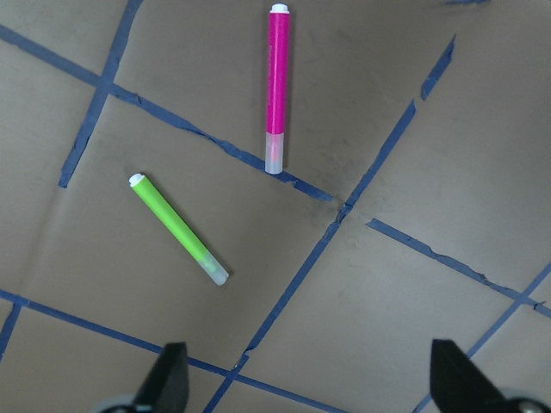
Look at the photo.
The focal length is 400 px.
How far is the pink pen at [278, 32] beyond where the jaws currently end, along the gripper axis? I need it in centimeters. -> Roughly 16.3 cm.
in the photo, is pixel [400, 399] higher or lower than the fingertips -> Lower.
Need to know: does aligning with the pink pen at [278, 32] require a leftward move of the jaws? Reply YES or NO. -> YES.
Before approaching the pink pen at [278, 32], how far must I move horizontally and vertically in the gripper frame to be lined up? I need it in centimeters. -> Left: 1.2 cm; up: 17.9 cm.
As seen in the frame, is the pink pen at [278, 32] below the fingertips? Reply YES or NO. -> NO.
